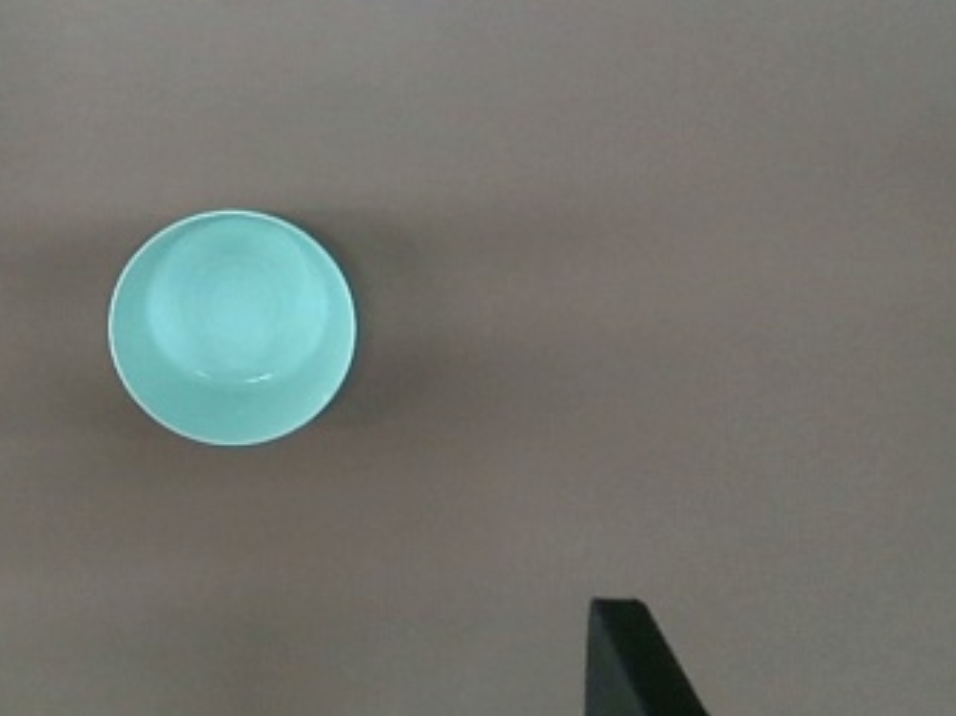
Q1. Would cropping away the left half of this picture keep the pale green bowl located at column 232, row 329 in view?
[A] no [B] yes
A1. [A] no

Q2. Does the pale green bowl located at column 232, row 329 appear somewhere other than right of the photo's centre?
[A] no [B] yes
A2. [B] yes

